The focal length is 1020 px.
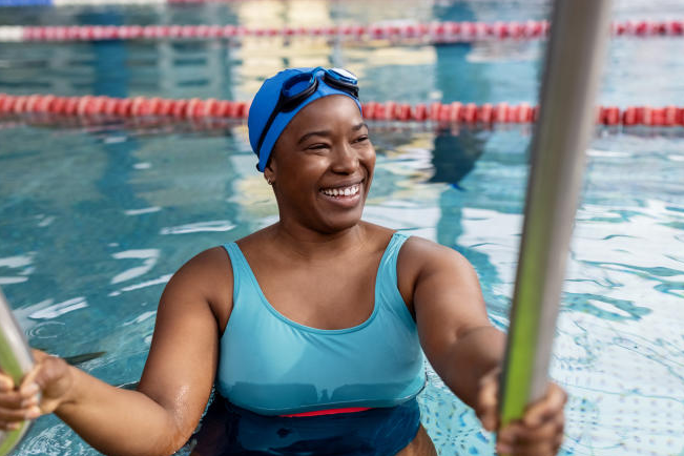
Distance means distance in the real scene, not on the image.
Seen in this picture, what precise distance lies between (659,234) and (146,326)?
211 cm

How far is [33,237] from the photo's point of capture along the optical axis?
4423 millimetres

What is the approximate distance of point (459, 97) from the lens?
6801 mm

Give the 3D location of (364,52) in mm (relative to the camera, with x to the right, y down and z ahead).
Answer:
(187, -1494, 8680)

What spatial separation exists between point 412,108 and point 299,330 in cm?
418

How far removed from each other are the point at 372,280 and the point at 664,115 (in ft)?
13.4

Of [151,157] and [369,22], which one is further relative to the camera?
[369,22]

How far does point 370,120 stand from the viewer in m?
6.29

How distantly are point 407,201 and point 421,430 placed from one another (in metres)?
2.49

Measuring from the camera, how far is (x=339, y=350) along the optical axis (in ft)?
7.22

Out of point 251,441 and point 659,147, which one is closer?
point 251,441

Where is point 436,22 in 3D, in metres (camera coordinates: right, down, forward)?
(0.94, -2.05, 10.21)

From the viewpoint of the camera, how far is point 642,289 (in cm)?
370

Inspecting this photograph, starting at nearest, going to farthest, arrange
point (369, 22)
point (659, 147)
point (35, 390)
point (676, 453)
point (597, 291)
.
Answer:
point (35, 390) → point (676, 453) → point (597, 291) → point (659, 147) → point (369, 22)

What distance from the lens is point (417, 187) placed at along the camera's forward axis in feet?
16.3

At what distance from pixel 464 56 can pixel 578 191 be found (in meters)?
7.69

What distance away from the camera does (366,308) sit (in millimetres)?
2230

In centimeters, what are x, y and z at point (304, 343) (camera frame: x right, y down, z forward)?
(-8, 25, 220)

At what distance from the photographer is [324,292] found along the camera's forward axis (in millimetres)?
2243

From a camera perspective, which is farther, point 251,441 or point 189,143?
point 189,143

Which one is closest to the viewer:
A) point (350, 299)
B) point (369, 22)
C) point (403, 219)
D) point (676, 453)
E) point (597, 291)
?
point (350, 299)

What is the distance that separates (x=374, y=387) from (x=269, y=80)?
71 cm

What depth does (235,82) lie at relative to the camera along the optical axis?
7.64 m
